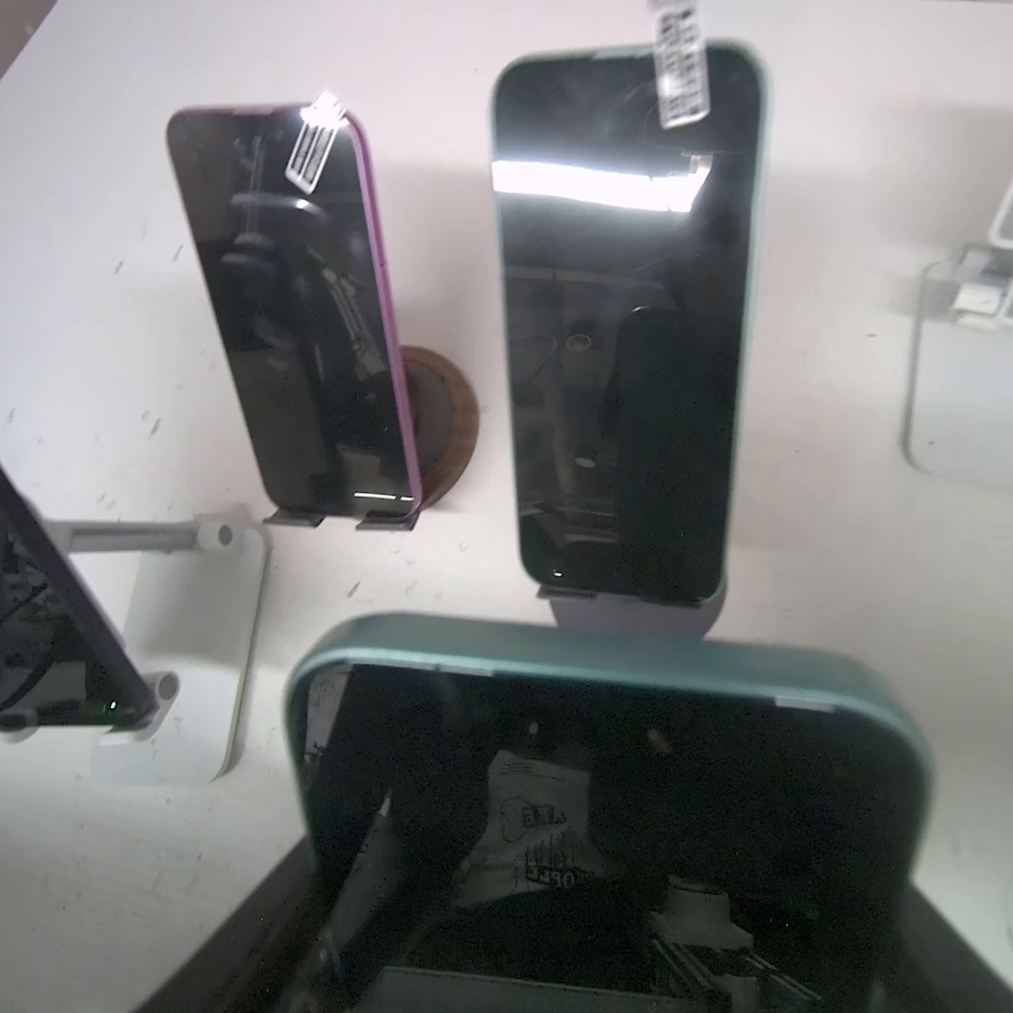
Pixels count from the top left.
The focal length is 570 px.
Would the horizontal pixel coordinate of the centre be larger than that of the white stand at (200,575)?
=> Yes
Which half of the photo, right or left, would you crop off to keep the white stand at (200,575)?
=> Right
